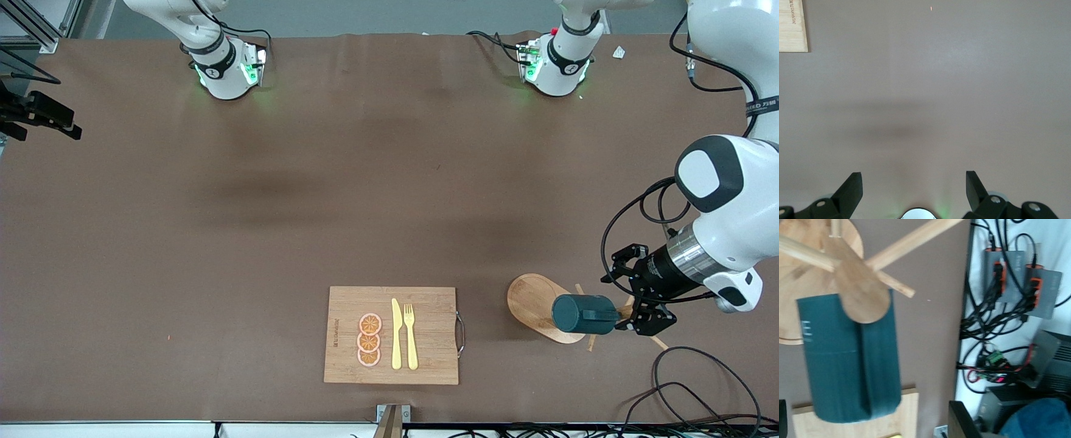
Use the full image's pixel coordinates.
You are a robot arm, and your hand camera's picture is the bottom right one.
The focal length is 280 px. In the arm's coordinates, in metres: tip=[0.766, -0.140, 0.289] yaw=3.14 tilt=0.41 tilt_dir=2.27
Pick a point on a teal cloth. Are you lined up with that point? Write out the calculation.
Teal cloth: pixel (848, 356)
Where the gripper would land: (859, 392)
Gap right in the picture ≈ -0.004 m
Gap up in the picture ≈ 0.022 m
Picture right, in the arm's axes = (cos(yaw), sin(yaw)) = (cos(3.14), sin(3.14)) = (-1.000, 0.002)
Picture up, in the arm's axes = (-sin(yaw), cos(yaw)) = (-0.002, -1.000)
Move = gap right · picture right + gap up · picture up = -0.004 · (-1.000, 0.002) + 0.022 · (-0.002, -1.000) = (0.004, -0.022) m
New position = tip + move = (0.766, -0.140) + (0.004, -0.022) = (0.770, -0.162) m
Distance to move = √(0.004² + (-0.022)²) = 0.022 m
Lined up (within 0.02 m)? 0.022 ≥ 0.02, so no
